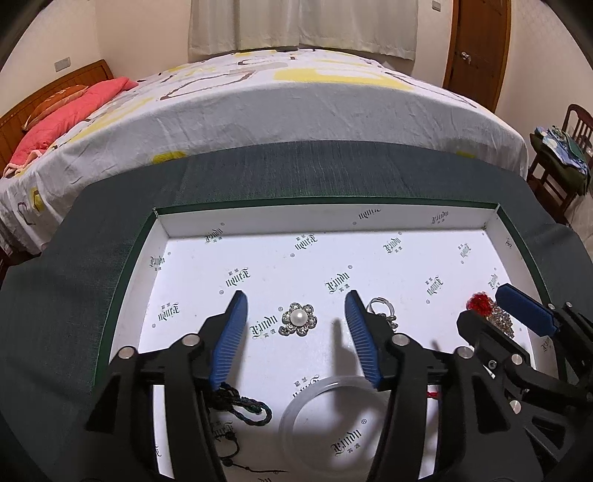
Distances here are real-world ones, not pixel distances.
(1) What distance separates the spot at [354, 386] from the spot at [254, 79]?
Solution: about 0.478m
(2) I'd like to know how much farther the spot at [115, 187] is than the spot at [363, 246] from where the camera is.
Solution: about 0.113m
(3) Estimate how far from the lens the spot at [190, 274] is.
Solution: about 0.162m
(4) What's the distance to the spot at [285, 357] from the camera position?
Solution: about 0.124m
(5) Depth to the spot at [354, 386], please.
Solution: about 0.110m
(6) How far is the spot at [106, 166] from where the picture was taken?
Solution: about 0.327m
